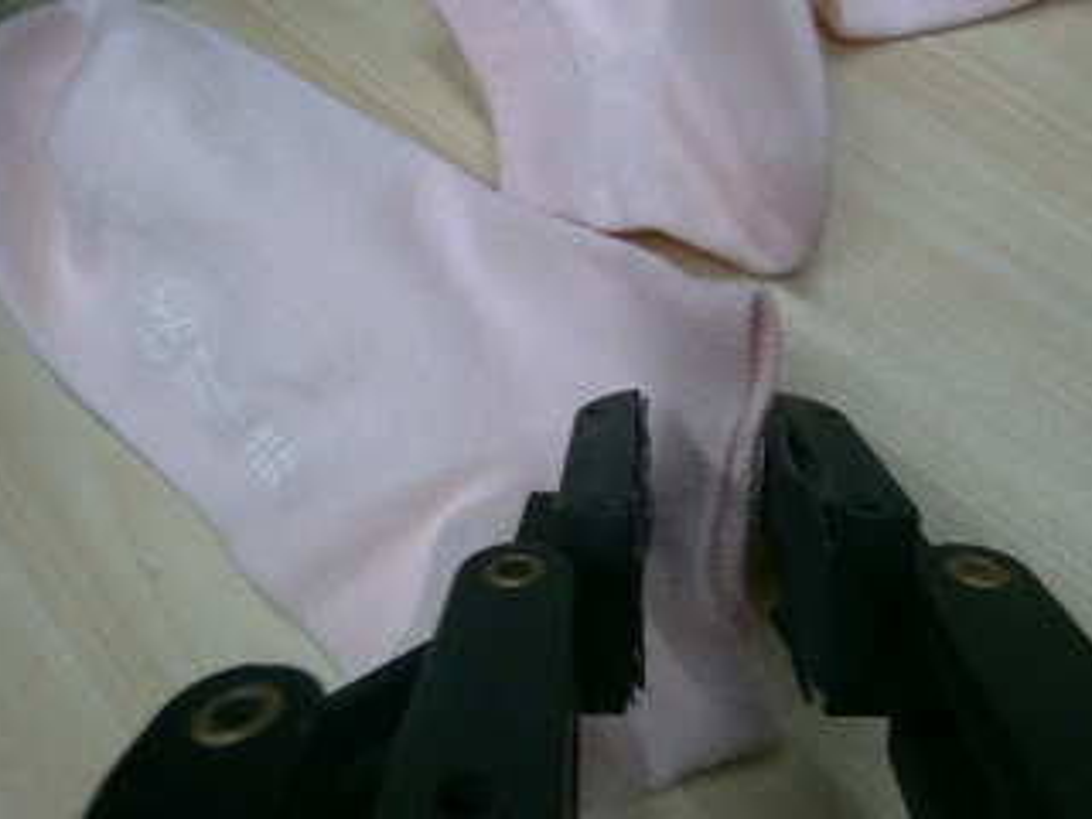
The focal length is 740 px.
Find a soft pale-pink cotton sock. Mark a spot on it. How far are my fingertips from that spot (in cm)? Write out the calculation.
Where the fingertips would meet: at (699, 452), depth: about 11.2 cm
Soft pale-pink cotton sock: at (332, 329), depth: about 11.2 cm
Ahead = object depth - fingertip depth = 11.2 - 11.2 = 0.0 cm
Right of the fingertips: about -5.6 cm
Down from the fingertips: about -1.9 cm
Total distance = sqrt(ahead^2 + right^2 + down^2) = sqrt(0.0^2 + (-5.6)^2 + (-1.9)^2) = 5.9 cm
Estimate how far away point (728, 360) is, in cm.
9.6
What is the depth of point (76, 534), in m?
0.130
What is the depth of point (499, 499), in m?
0.101
